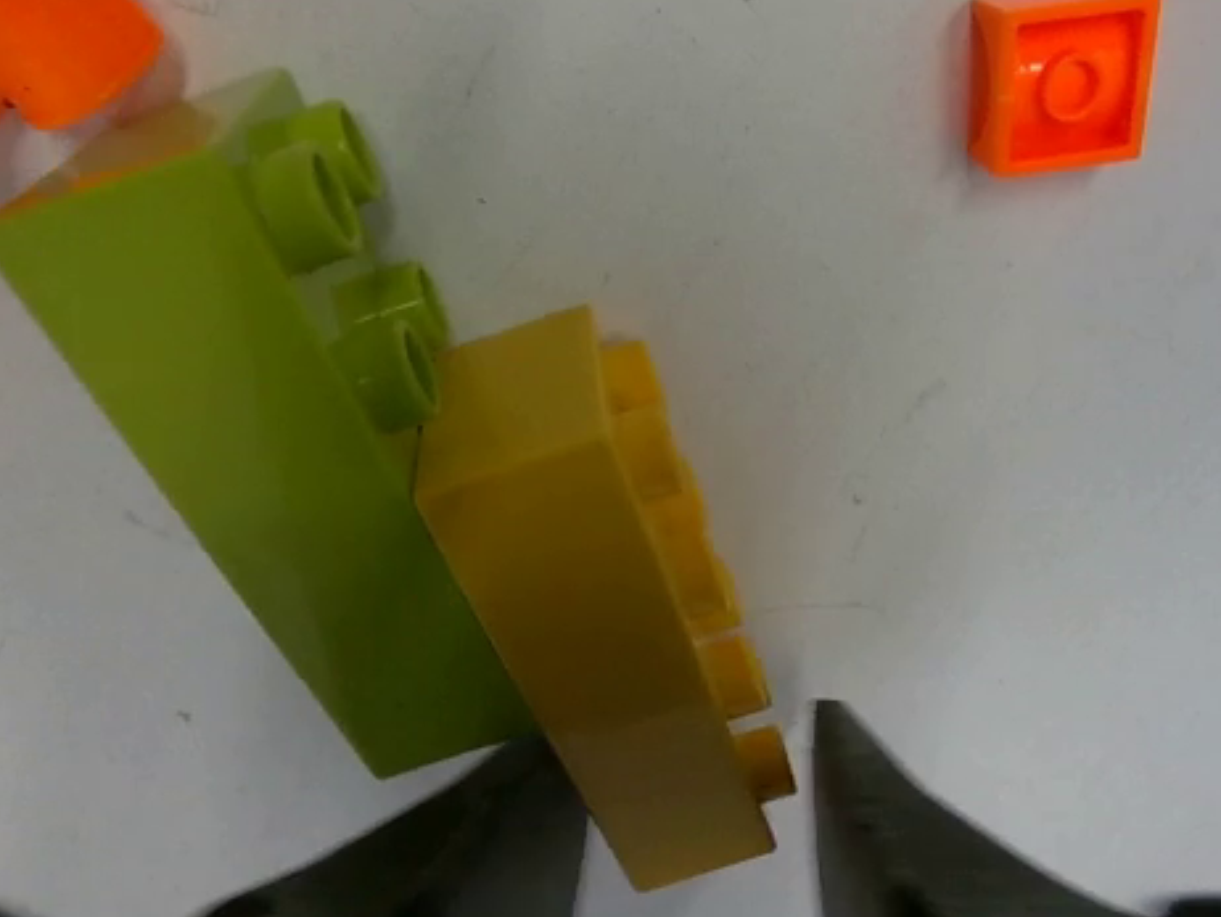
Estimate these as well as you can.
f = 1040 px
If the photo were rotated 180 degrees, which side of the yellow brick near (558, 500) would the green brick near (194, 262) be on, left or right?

Right

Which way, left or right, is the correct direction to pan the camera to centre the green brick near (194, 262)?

Left

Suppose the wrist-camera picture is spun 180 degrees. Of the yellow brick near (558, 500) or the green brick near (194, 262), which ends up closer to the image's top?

The yellow brick

